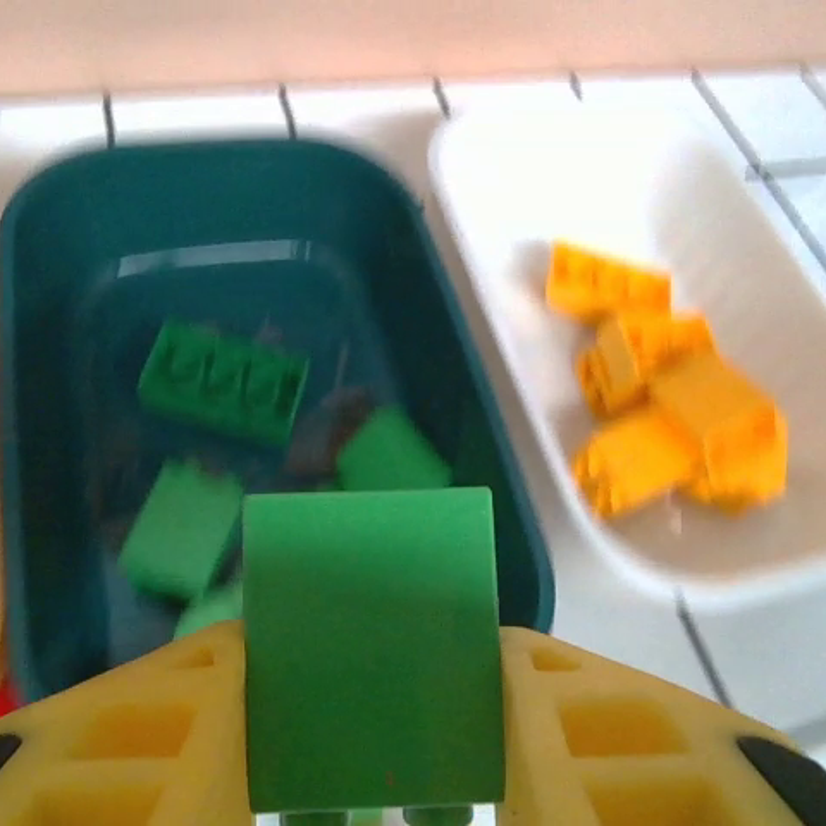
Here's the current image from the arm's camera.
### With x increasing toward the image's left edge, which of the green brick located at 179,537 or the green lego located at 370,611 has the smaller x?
The green lego.

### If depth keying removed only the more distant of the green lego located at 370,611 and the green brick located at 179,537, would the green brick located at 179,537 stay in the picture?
No.

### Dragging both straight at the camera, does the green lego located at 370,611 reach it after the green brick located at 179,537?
No.

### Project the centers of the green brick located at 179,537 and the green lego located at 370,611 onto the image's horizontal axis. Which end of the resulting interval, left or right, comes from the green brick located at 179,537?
Left.

